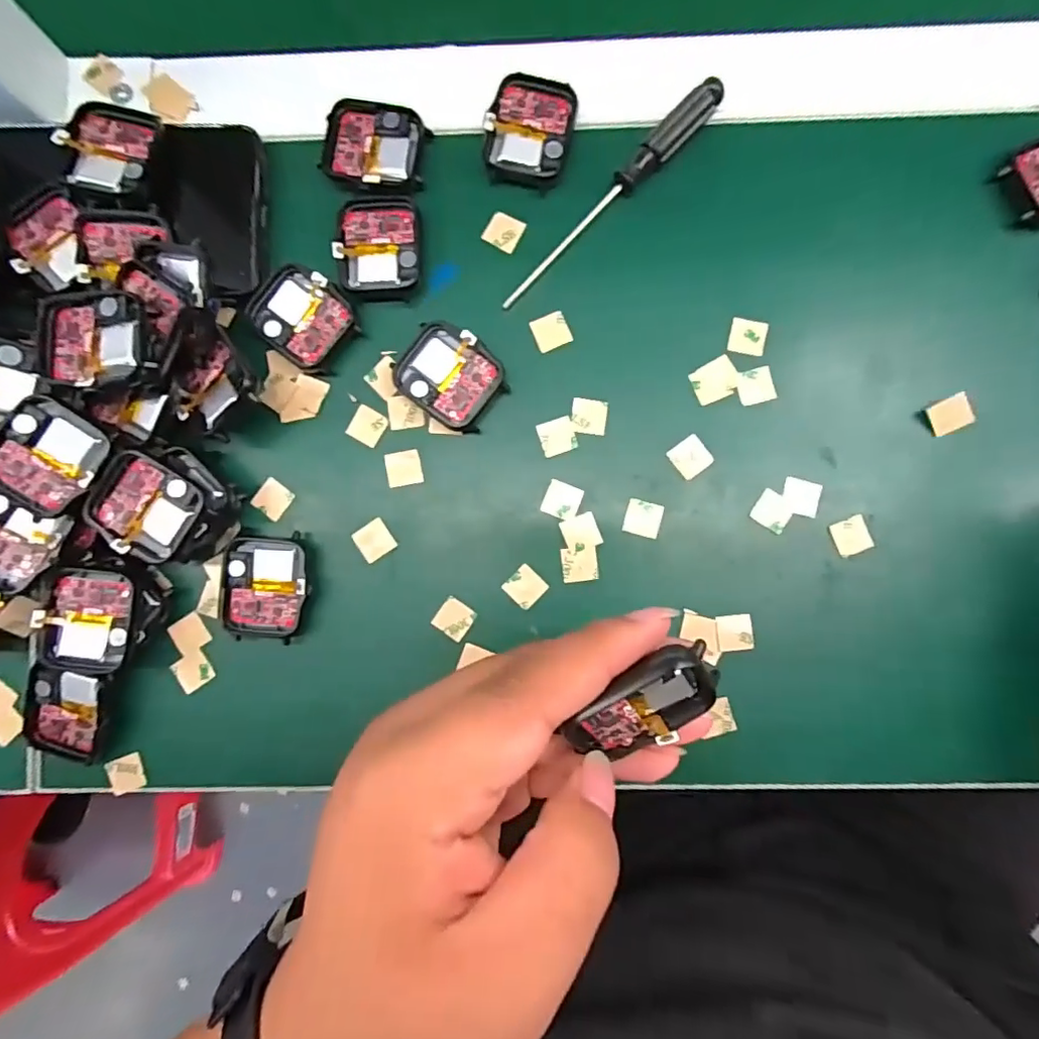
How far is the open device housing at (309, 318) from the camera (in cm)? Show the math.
Opposite edges: (268, 280), (336, 349)
True span ≈ 4.3 cm
Apparent span = sqrt((336 - 268)^2 + (349 - 280)^2) = 97 px
Focal length ≈ 570 px
Depth = focal length * true span / apparent span = 570 * 4.3 / 97 = 25.3 cm
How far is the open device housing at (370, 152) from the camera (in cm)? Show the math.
Opposite edges: (324, 136), (433, 136)
True span ≈ 4.9 cm
Apparent span = 433 - 324 = 109 px
Depth = focal length * true span / apparent span = 570 * 4.9 / 109 = 25.6 cm
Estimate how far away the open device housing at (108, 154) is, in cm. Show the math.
Opposite edges: (52, 135), (162, 135)
True span ≈ 4.7 cm
Apparent span = 162 - 52 = 110 px
Depth = focal length * true span / apparent span = 570 * 4.7 / 110 = 24.4 cm
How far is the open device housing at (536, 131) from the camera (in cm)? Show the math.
Opposite edges: (538, 77), (517, 184)
True span ≈ 4.9 cm
Apparent span = sqrt((538 - 517)^2 + (184 - 77)^2) = 109 px
Depth = focal length * true span / apparent span = 570 * 4.9 / 109 = 25.6 cm
